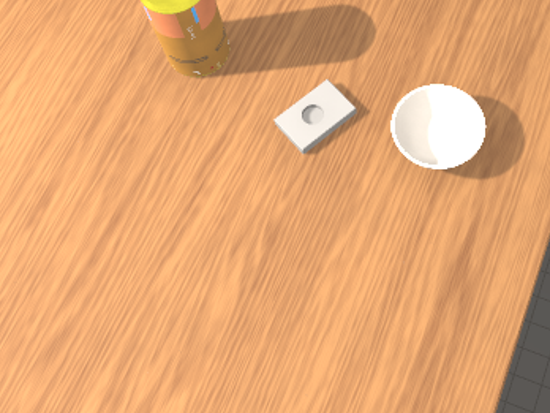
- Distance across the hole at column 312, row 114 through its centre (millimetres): 22
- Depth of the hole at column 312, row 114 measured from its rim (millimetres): 6
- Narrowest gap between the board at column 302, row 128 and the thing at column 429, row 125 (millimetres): 44
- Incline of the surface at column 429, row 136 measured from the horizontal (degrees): 0
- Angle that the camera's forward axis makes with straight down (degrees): 23
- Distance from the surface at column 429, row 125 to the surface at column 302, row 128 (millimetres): 124
